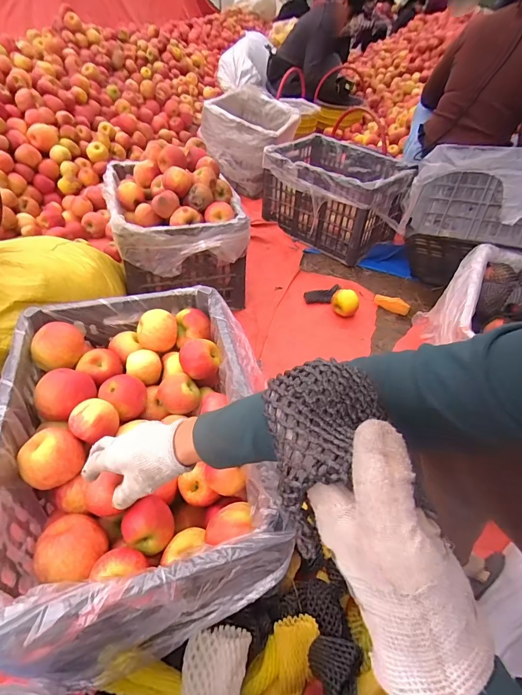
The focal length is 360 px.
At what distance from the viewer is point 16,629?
1.033ft

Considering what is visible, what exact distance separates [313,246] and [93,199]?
2.902ft

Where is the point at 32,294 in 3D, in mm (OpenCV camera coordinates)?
(-423, -98, 670)

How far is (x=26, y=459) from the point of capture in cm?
47.6

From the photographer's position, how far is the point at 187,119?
84.68 inches

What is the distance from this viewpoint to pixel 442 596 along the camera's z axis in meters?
0.15

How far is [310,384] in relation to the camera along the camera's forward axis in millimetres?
227

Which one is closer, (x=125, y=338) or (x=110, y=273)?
(x=125, y=338)

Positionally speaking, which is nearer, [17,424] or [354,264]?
[17,424]

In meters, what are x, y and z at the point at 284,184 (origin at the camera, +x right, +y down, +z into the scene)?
(0.090, -0.633, 1.404)

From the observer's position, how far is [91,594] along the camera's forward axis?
33.8 centimetres

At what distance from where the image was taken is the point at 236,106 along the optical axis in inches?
74.89

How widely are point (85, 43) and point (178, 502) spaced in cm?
262.3

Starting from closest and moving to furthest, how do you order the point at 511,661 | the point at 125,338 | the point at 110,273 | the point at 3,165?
1. the point at 511,661
2. the point at 125,338
3. the point at 110,273
4. the point at 3,165

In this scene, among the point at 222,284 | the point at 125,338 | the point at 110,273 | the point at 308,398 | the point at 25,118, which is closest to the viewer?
the point at 308,398

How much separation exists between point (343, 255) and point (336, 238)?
0.241ft

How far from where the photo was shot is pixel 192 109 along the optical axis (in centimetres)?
224.4

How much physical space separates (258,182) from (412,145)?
0.69 m

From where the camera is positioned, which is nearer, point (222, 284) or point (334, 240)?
point (222, 284)

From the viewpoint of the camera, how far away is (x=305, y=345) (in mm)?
1038

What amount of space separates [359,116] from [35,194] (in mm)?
2070

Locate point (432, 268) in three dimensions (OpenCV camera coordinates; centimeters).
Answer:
(60.1, -27.8, 126.6)

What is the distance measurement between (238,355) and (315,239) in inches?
40.77
